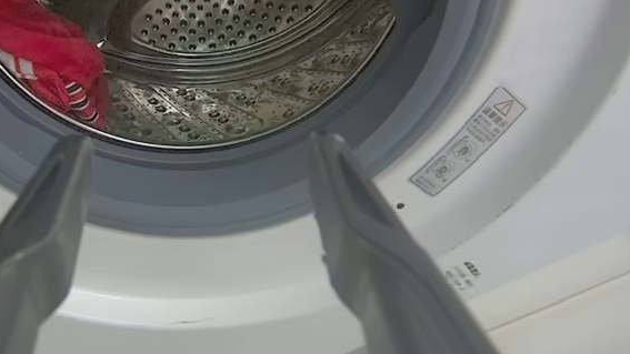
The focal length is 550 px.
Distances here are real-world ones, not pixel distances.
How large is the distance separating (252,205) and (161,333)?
0.439 feet

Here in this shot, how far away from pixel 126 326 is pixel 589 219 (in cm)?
33.0

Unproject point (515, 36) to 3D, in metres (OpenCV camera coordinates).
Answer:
(0.109, -0.078, 0.321)

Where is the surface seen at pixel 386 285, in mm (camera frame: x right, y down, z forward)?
(9, 15, 80)

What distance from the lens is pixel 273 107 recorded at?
0.654 m

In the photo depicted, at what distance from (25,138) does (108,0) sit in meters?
0.359

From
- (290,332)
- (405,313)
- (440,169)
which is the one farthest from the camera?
(290,332)

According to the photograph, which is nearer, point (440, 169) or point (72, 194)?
point (72, 194)

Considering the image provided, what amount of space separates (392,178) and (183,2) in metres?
0.417

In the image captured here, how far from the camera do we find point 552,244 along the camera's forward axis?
0.408 m

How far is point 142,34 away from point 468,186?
1.553 feet

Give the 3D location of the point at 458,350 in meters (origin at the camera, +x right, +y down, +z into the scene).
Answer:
(0.016, 0.020, 0.070)

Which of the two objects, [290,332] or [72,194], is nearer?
[72,194]

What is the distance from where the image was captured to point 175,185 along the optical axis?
39.0 centimetres

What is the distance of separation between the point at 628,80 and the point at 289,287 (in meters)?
0.255

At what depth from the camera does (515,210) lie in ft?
1.255

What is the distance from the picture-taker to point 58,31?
1.342ft

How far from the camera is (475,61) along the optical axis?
32.8 cm

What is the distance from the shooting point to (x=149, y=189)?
0.379 m

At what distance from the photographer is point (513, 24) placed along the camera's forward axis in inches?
12.43

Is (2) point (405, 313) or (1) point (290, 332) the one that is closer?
(2) point (405, 313)

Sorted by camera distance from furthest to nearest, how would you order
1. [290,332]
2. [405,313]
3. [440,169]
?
[290,332], [440,169], [405,313]

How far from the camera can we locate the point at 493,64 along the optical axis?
13.03 inches
